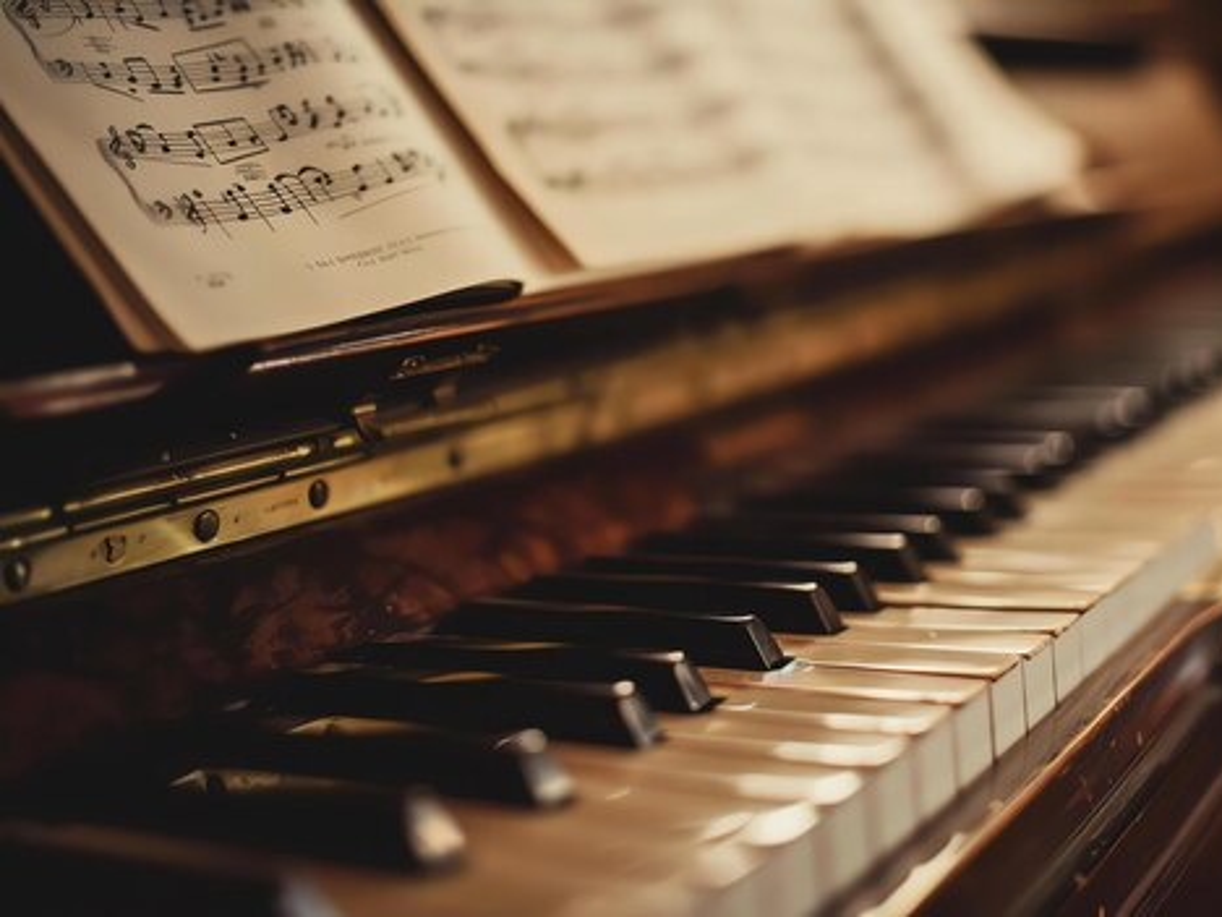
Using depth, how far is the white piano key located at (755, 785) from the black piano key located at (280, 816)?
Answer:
Somewhere around 86 mm.
